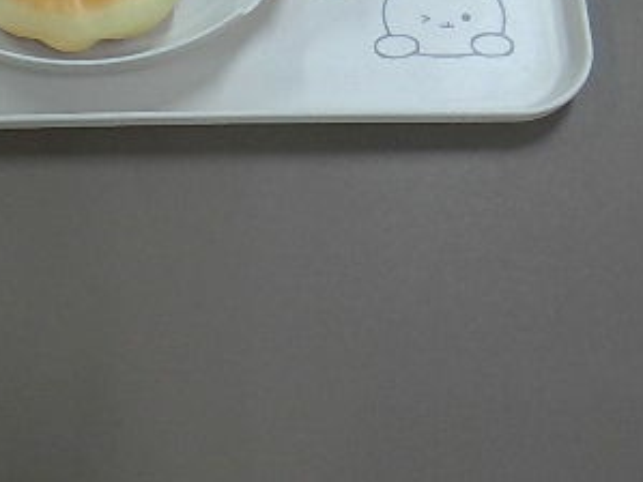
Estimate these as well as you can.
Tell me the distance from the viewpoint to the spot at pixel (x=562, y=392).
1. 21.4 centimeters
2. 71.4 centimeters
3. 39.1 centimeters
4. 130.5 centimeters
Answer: 3.
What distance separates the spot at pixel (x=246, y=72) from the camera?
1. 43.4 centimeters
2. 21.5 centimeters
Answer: 1.
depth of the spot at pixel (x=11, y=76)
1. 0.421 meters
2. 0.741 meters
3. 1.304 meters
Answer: 1.
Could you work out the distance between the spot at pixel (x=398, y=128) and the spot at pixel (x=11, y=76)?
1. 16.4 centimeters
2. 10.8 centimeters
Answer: 1.
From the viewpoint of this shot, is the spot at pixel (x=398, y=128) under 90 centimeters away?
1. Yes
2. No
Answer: 1.
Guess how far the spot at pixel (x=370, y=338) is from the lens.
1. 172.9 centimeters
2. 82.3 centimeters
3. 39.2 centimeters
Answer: 3.
